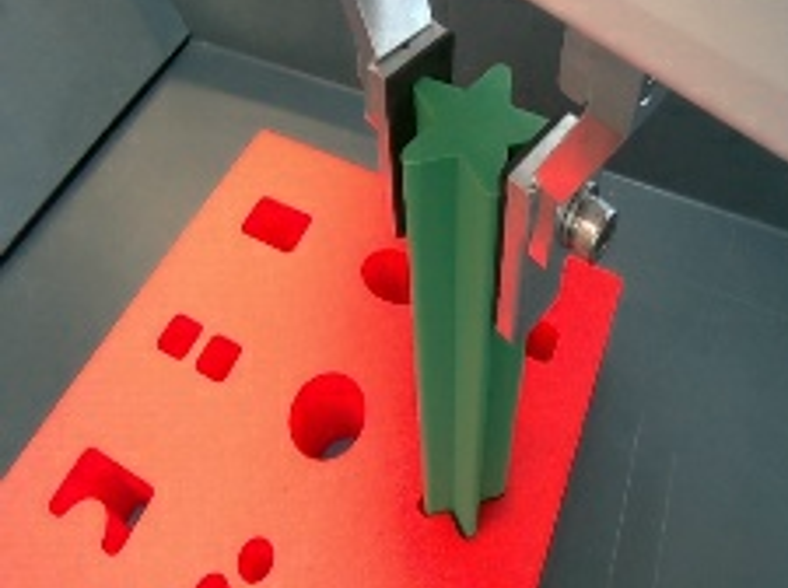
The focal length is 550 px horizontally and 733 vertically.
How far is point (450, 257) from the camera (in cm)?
14.3
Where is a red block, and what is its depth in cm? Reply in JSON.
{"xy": [215, 523], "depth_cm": 23.1}
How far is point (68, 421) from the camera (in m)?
0.254
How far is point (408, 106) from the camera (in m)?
0.137
